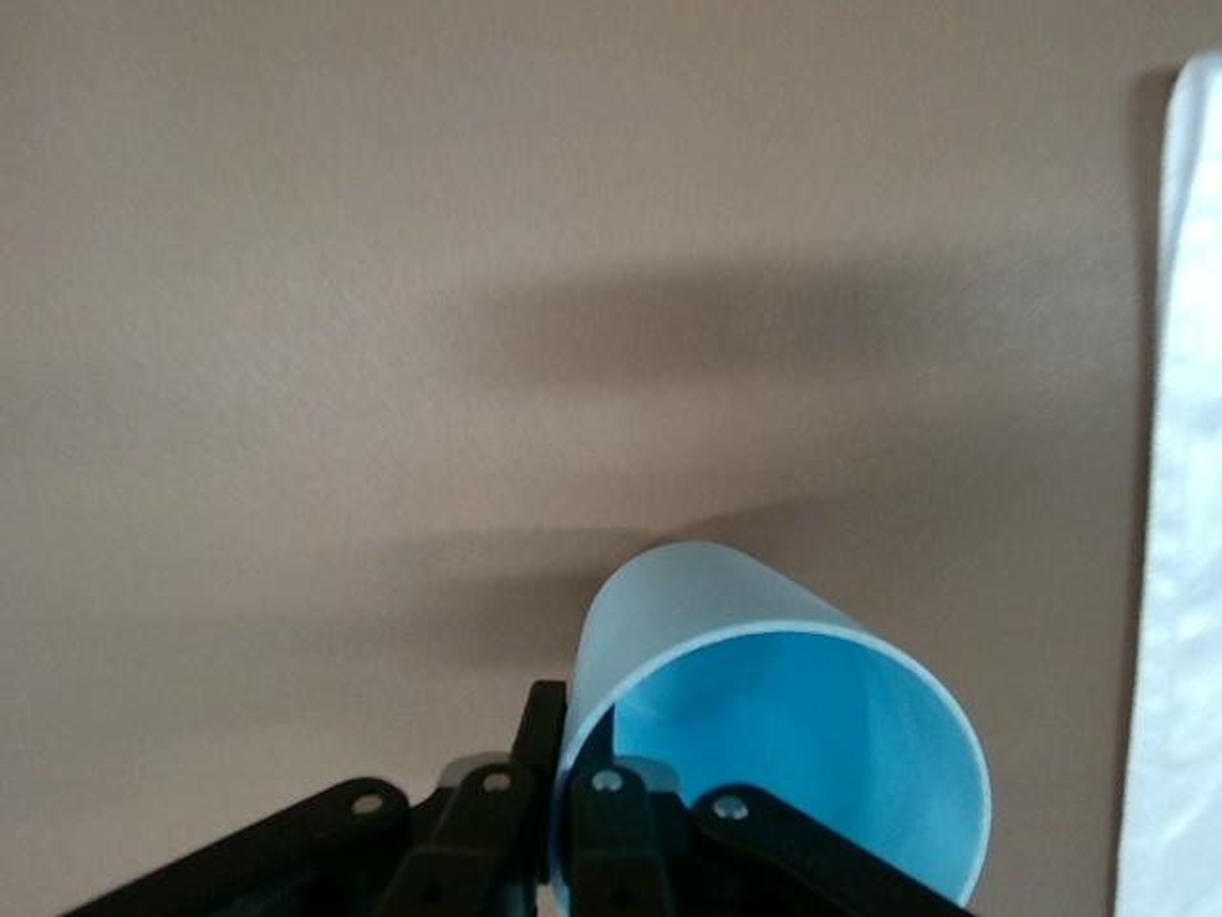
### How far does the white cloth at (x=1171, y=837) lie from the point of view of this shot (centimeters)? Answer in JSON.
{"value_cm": 23.4}

